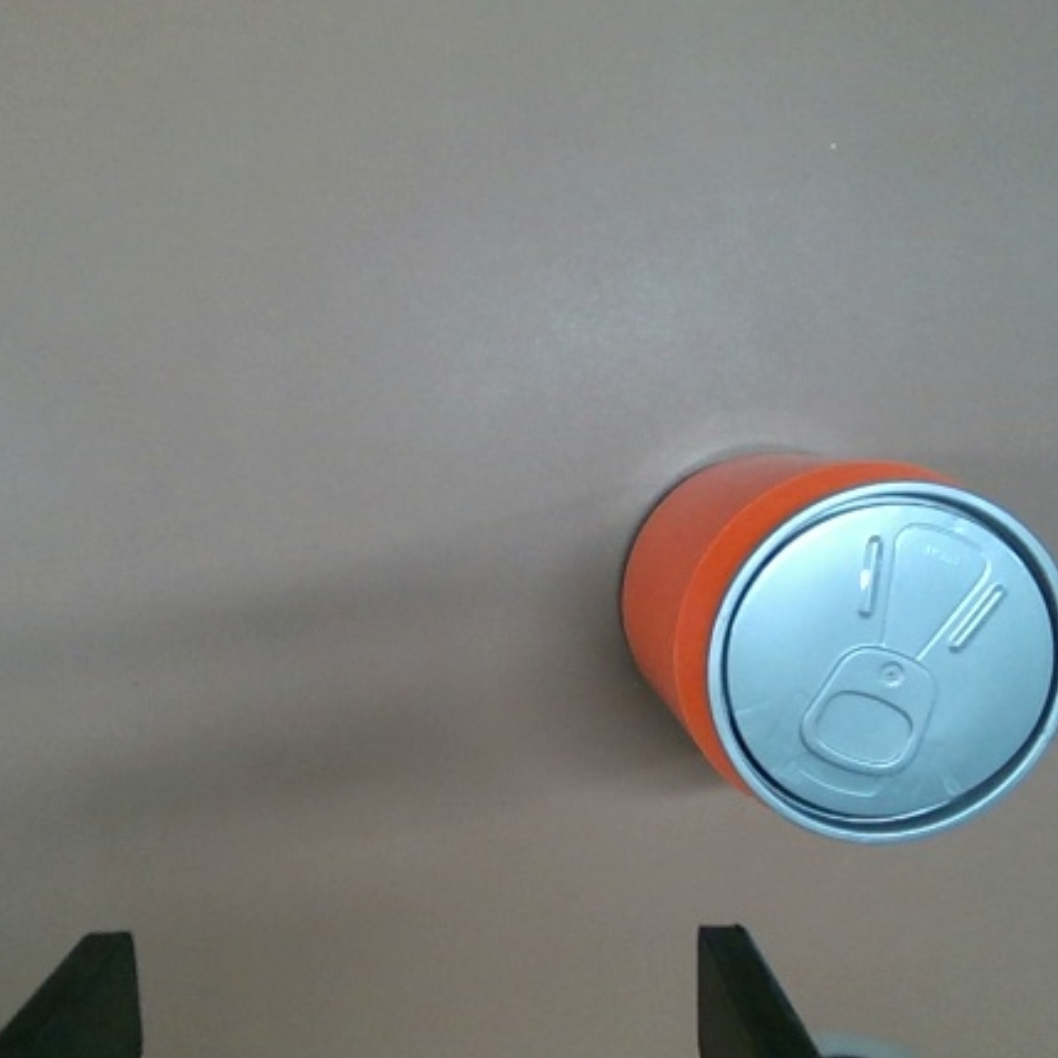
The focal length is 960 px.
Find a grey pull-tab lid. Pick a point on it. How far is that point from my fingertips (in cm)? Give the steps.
Where the fingertips would meet: pixel (419, 943), depth ≈ 16.4 cm
Grey pull-tab lid: pixel (889, 667), depth ≈ 42.5 cm
Forward = object depth - fingertip depth = 42.5 - 16.4 = 26.1 cm
Right of the fingertips ≈ 19.3 cm
Down from the fingertips ≈ -2.8 cm
Distance = √(forward² + right² + down²) = √(26.1² + 19.3² + (-2.8)²) = 32.6 cm
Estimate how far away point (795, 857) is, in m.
0.658
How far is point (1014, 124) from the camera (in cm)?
57.7
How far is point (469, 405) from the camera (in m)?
0.606
